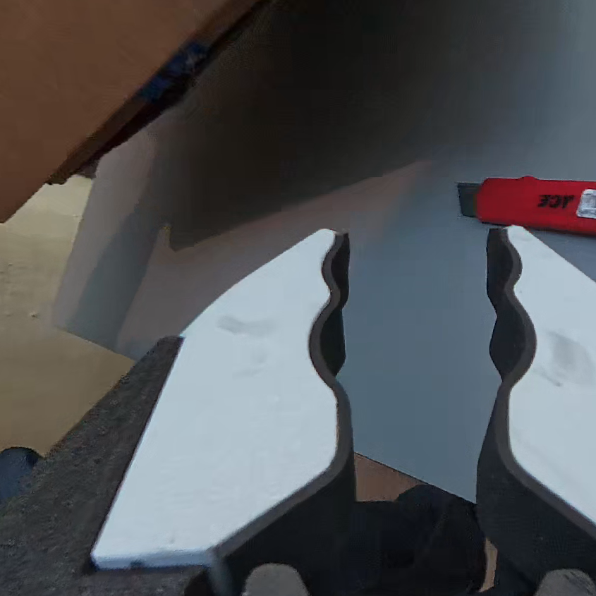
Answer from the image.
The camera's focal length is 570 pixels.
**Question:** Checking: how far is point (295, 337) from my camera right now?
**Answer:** Approximately 95 millimetres.

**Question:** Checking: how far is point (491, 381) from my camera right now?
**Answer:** Approximately 261 millimetres.

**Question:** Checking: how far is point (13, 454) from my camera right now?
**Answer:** Approximately 426 millimetres.

